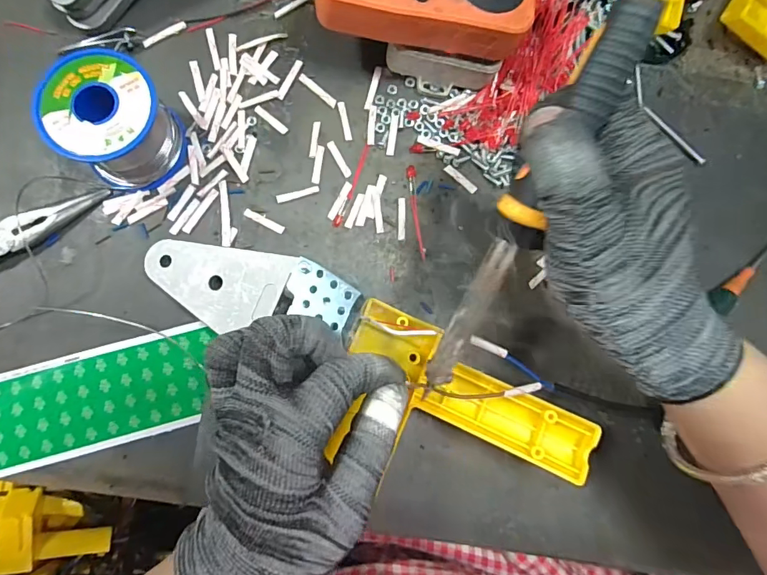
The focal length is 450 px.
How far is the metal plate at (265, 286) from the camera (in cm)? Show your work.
Endpoints: (144, 272), (361, 302)
True span ≈ 13.6 cm
Span in the image = √((361 - 144)² + (302 - 272)²) = 219 px
Depth = focal length · true span / span in the image = 450 · 13.6 / 219 = 27.9 cm
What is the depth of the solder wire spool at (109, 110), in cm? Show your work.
Endpoints: (53, 64), (168, 179)
True span ≈ 10.1 cm
Span in the image = √((168 - 53)² + (179 - 64)²) = 163 px
Depth = focal length · true span / span in the image = 450 · 10.1 / 163 = 27.9 cm
